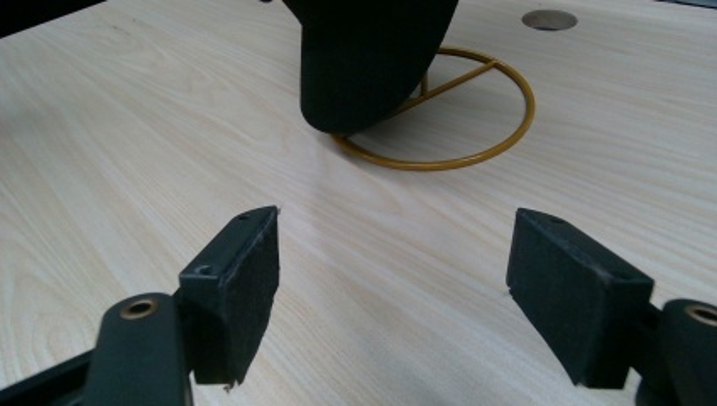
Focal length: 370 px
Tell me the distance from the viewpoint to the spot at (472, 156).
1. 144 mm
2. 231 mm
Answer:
2.
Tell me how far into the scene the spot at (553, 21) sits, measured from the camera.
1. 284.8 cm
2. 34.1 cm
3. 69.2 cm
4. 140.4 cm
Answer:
2.
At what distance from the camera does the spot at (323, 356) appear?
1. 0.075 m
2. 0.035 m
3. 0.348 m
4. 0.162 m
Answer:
4.
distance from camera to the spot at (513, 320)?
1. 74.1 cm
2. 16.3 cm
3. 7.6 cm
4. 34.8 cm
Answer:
2.
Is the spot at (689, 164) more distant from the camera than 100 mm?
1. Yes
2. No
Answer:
1.
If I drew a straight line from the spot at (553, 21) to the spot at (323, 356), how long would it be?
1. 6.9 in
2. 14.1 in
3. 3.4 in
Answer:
2.
